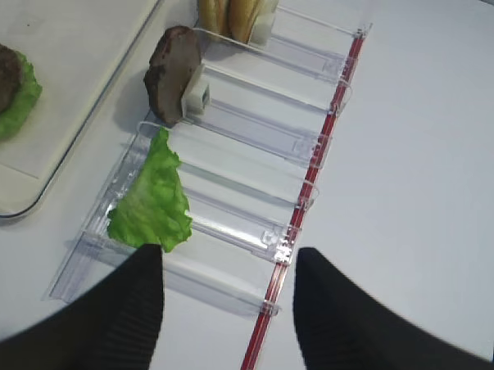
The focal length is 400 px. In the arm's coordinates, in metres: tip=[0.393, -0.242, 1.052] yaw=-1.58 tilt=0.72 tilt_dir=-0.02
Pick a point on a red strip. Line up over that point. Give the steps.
Red strip: pixel (297, 222)
Where the gripper would land: (227, 306)
Offset right in the picture ≈ 0.067 m
Offset up in the picture ≈ 0.080 m
Picture right, in the arm's axes = (cos(yaw), sin(yaw)) = (cos(-1.58), sin(-1.58)) = (-0.009, -1.000)
Picture up, in the arm's axes = (-sin(yaw), cos(yaw)) = (1.000, -0.009)
Move = offset right · picture right + offset up · picture up = 0.067 · (-0.009, -1.000) + 0.080 · (1.000, -0.009) = (0.079, -0.068) m
New position = tip + move = (0.393, -0.242) + (0.079, -0.068) = (0.472, -0.310) m
Distance to move = √(0.079² + (-0.068)²) = 0.104 m
Already lined up (within 0.02 m)? 0.104 ≥ 0.02, so no
